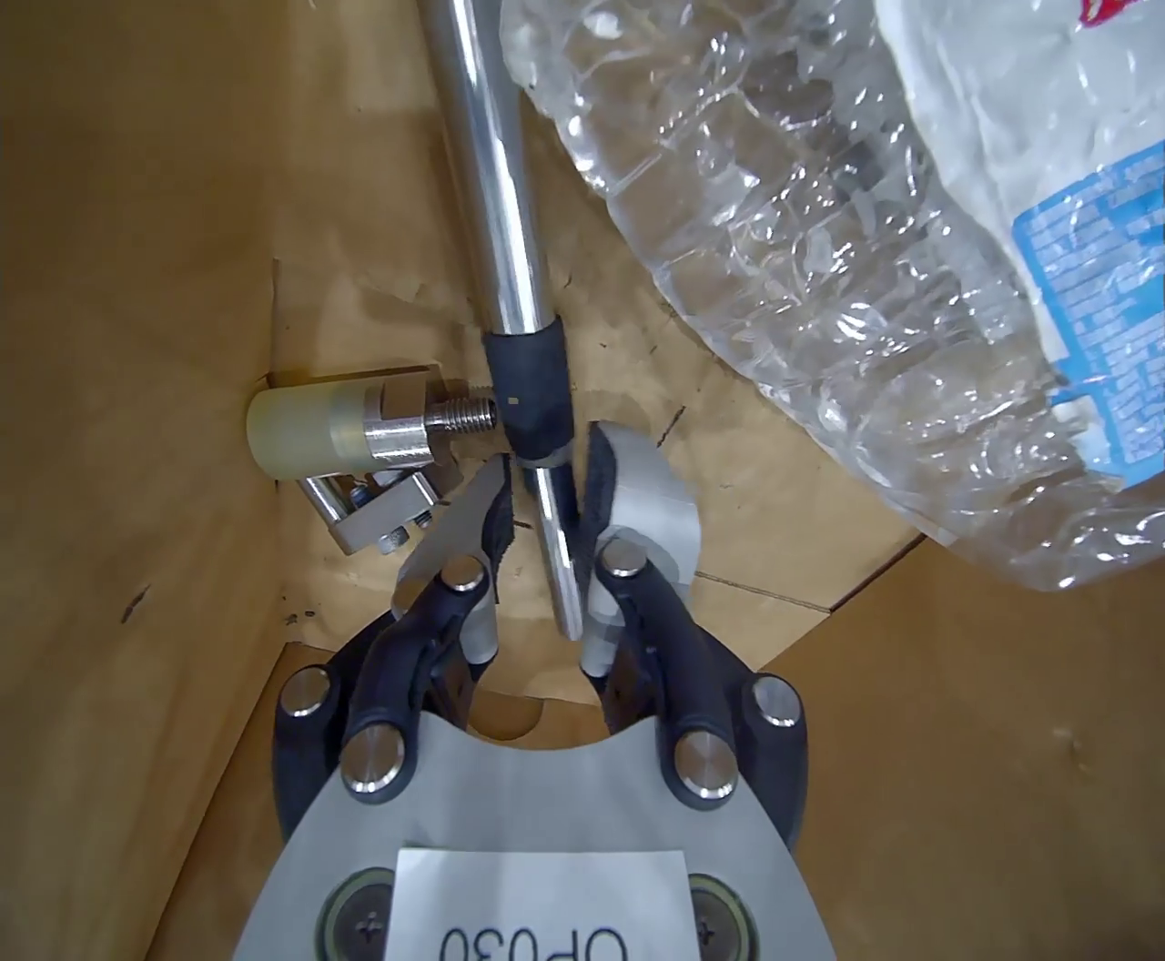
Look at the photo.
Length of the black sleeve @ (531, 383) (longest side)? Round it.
It's 3 centimeters long.

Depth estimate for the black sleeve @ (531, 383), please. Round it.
Its depth is about 11 centimeters.

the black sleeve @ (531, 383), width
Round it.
Roughly 2 centimeters.

